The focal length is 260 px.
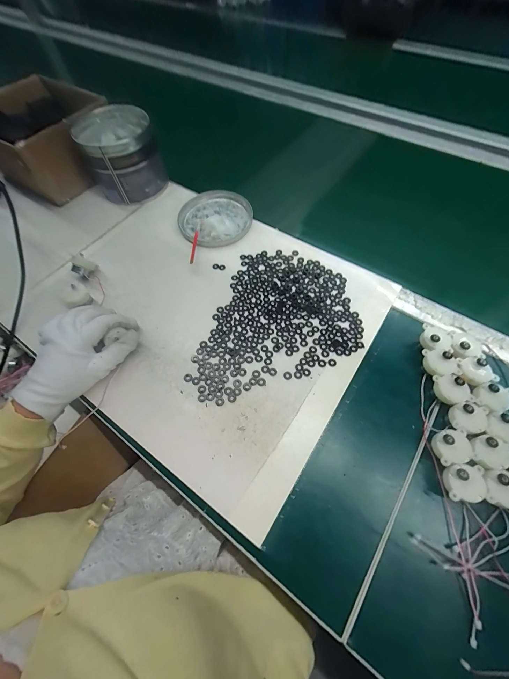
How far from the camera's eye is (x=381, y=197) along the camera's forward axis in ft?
2.302

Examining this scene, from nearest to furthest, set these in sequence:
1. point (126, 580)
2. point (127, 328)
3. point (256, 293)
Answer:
point (126, 580) → point (127, 328) → point (256, 293)

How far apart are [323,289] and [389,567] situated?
324mm

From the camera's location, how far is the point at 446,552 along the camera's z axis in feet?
0.800

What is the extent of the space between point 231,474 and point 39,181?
1.897ft

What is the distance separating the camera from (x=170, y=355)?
0.348 meters

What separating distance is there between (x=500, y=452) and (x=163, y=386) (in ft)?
1.215

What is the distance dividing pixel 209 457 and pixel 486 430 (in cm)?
29.2

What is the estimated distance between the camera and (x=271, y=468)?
0.281 meters

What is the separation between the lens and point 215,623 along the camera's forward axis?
0.243m

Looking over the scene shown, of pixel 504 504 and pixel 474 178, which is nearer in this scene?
pixel 504 504

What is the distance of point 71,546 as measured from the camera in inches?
8.88

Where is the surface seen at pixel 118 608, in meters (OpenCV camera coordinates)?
(-0.101, 0.199, 0.192)

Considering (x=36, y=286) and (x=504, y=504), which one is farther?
(x=36, y=286)

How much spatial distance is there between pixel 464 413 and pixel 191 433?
299 millimetres

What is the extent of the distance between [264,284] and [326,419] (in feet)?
0.692

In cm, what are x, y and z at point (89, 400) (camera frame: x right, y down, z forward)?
(-20.4, 7.6, 32.2)

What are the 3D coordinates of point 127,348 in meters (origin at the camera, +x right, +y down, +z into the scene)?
(-0.162, 0.011, 0.331)

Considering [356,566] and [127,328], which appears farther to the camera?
[127,328]

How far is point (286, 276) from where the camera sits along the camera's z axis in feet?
1.307

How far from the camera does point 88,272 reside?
0.400 meters

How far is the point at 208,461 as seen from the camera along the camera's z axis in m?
0.287

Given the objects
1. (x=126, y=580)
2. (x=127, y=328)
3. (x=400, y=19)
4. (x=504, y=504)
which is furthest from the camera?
(x=400, y=19)
